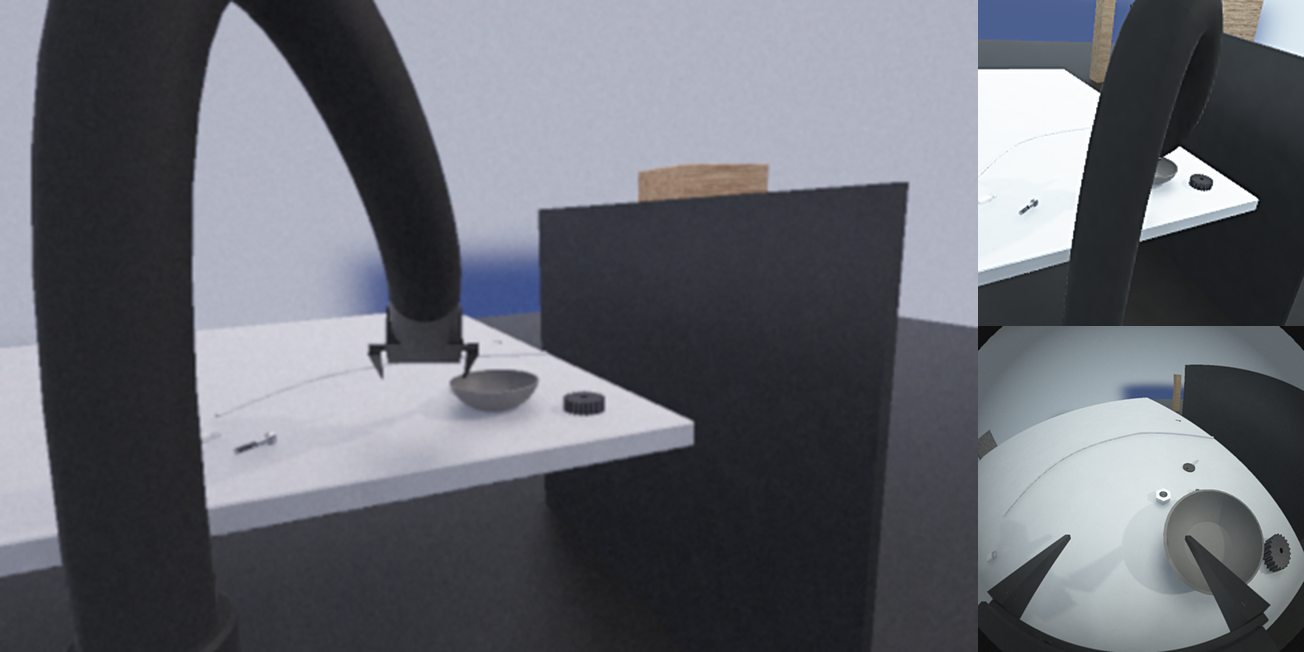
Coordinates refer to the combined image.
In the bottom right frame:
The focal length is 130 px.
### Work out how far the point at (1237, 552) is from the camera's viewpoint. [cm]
About 11.6 cm.

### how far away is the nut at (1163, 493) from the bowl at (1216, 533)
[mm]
About 92 mm.

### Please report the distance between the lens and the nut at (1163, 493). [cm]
About 18.8 cm.

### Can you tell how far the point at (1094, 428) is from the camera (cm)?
About 39.0 cm.

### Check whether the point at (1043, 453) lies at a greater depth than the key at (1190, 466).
Yes.

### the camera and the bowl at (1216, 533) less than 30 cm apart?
Yes.

